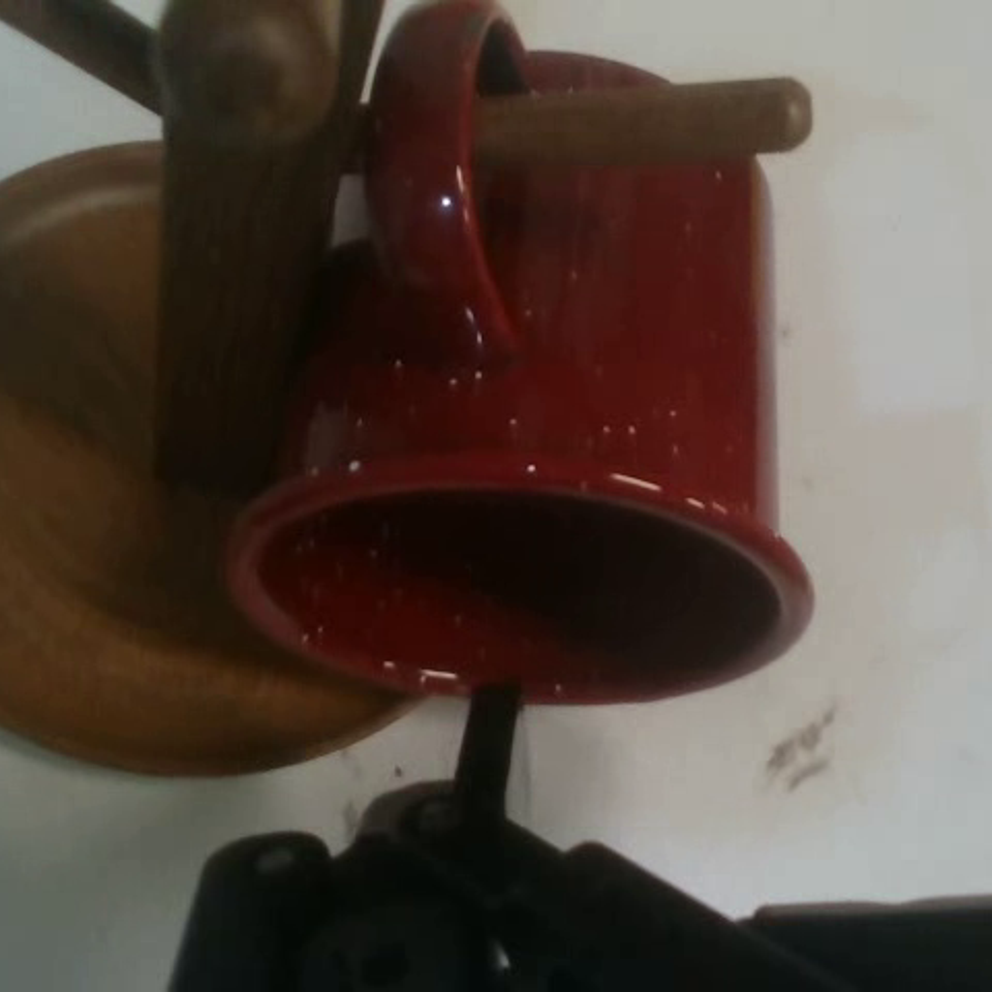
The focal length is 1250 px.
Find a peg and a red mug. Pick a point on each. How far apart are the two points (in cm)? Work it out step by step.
Peg: at (635, 122), depth: about 15.7 cm
Red mug: at (571, 414), depth: about 17.7 cm
Offset across the image: about 3.6 cm
Depth offset = 17.7 - 15.7 = 2.0 cm
Distance = sqrt(offset across the image^2 + depth offset^2) = sqrt(3.6^2 + 2.0^2) = 4.1 cm
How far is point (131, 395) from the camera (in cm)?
27.6
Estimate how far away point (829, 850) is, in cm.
29.6
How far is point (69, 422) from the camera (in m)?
0.270
